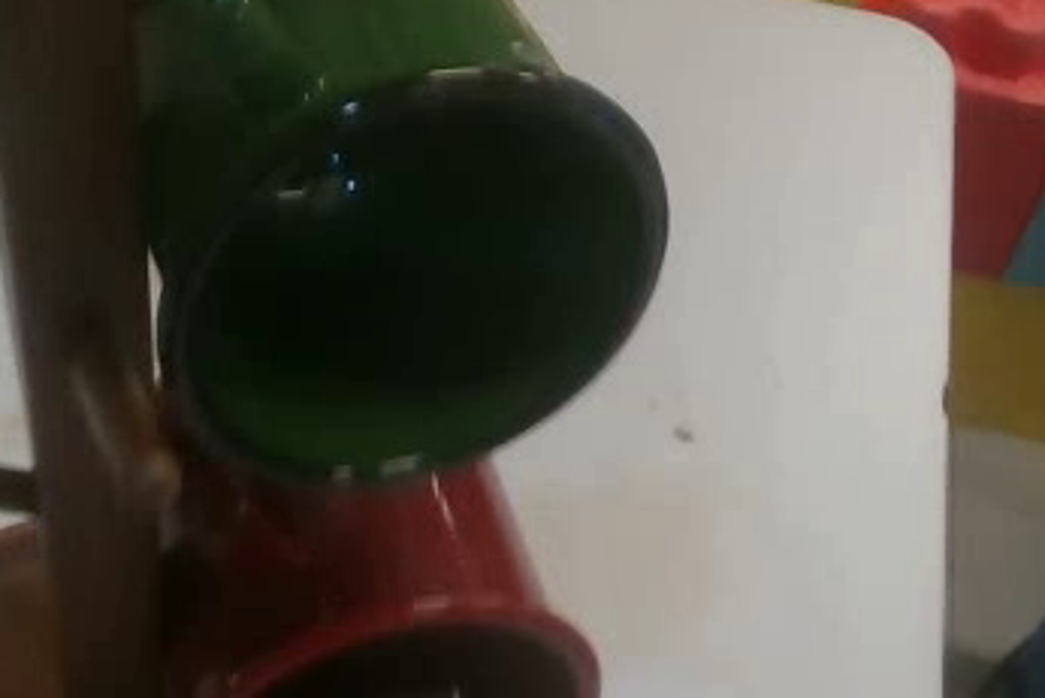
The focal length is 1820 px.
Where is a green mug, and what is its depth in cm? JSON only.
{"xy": [409, 225], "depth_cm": 35.4}
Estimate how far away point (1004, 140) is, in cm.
108.1
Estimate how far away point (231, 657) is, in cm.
36.7
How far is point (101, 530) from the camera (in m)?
0.36
